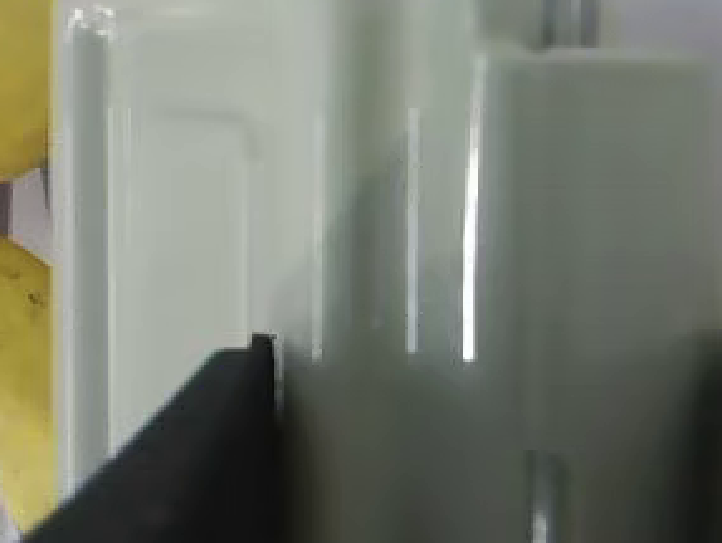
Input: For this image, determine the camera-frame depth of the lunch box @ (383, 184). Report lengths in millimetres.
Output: 107 millimetres from the camera.
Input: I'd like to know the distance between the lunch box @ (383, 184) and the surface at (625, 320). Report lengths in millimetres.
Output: Looks like 24 millimetres.
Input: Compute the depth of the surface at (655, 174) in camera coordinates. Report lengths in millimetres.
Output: I'd say 101 millimetres.
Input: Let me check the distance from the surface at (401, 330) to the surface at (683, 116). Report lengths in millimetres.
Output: approx 30 millimetres
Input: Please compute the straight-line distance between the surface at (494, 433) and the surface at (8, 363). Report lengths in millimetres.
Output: Close to 212 millimetres.
